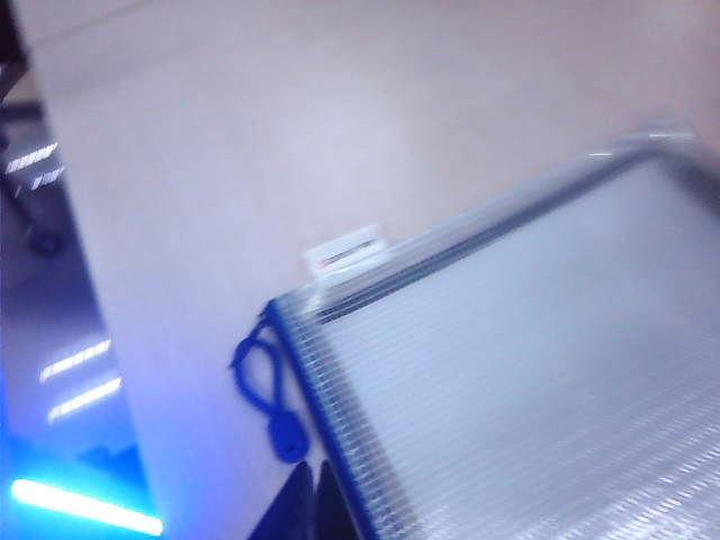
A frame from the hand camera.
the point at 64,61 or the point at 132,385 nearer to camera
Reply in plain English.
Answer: The point at 132,385 is in front.
